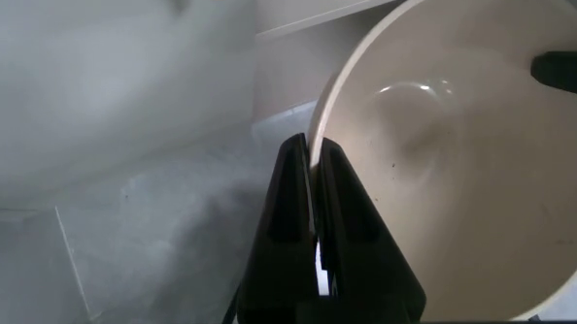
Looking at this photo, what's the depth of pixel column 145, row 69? Around 27.6 cm
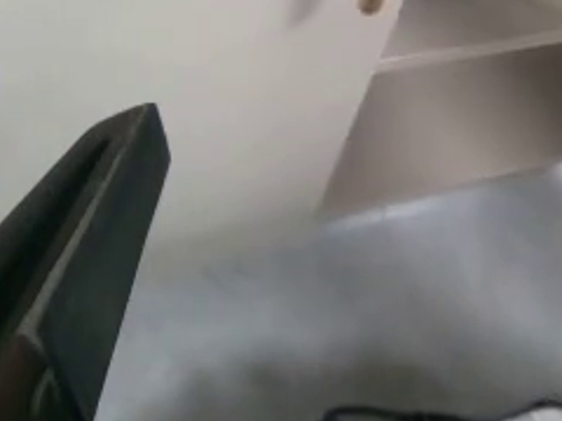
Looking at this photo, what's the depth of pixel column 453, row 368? Around 85.3 cm
